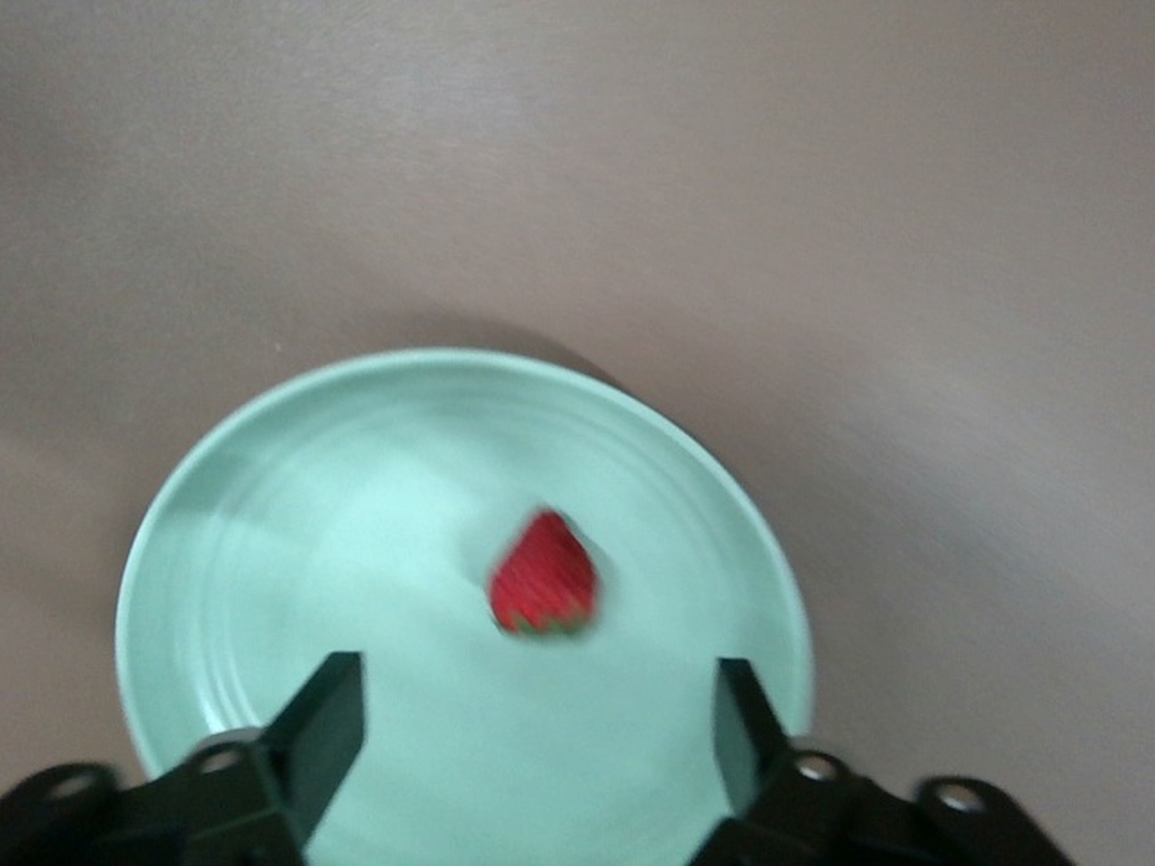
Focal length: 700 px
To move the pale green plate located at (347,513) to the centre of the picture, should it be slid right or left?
right

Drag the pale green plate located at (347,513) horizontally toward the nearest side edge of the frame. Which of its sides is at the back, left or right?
right

